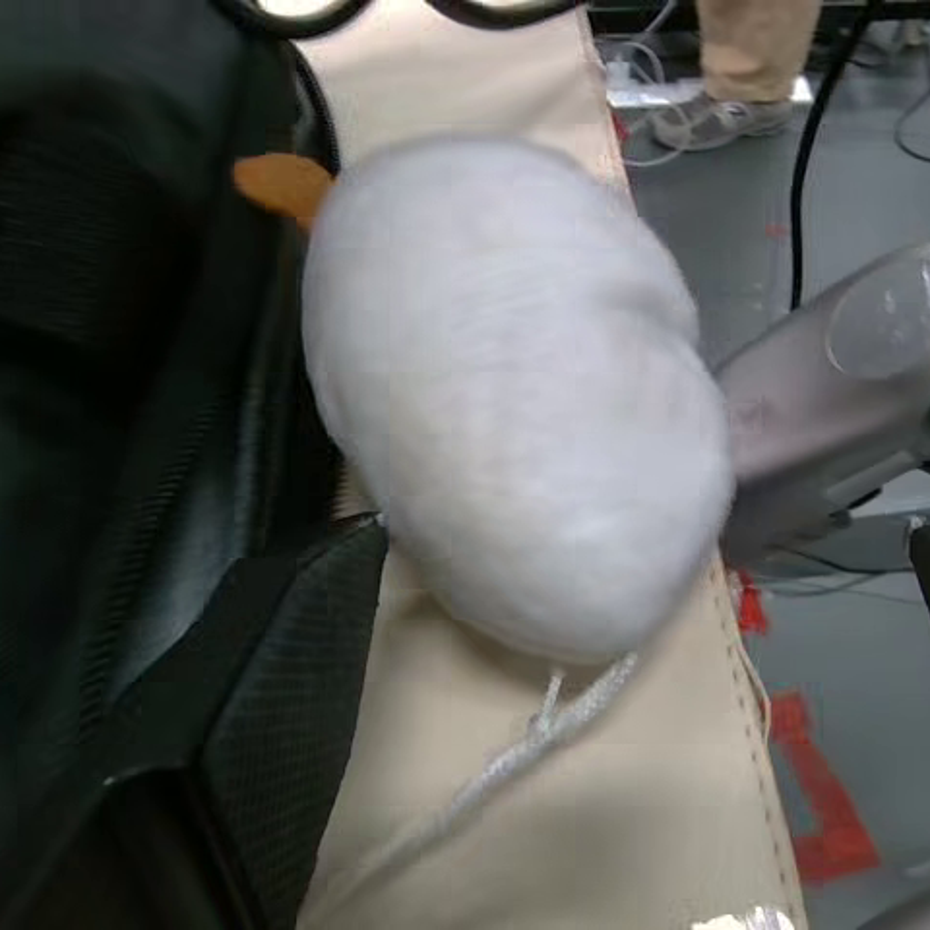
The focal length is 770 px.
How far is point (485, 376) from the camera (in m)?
0.096
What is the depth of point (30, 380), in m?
0.094
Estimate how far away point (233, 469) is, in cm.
10.4
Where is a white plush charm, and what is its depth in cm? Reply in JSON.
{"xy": [518, 392], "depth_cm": 9.5}
